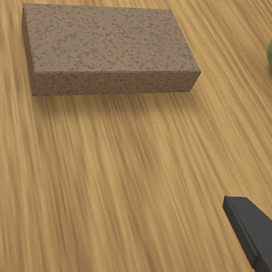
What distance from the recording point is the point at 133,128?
231 millimetres

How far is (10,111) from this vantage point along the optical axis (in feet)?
0.70

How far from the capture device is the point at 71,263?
17.6 cm

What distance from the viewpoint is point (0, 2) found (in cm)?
26.3

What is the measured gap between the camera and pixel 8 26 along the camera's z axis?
0.25 m

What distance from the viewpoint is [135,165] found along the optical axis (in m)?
0.22

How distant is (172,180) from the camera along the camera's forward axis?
8.58 inches

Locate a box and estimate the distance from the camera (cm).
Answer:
(105,50), 23.3 cm

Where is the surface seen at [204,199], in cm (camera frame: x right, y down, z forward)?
(3.6, 3.4, 21.7)

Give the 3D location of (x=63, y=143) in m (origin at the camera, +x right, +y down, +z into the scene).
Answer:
(-0.039, 0.004, 0.211)

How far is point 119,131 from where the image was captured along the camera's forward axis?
0.746 ft
